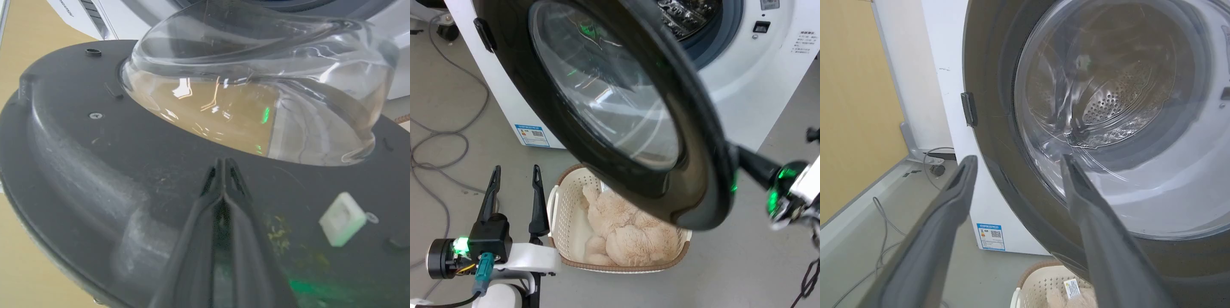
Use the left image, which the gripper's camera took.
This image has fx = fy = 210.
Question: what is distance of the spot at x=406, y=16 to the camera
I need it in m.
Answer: 0.257 m.

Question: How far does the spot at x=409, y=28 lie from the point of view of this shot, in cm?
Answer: 27.0 cm.

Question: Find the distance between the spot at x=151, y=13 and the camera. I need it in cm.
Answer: 37.0 cm.

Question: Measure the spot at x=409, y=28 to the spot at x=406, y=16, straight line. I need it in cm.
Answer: 2.4 cm.

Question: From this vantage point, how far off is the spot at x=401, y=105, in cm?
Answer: 47.3 cm.

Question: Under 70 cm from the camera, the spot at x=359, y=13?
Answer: Yes.

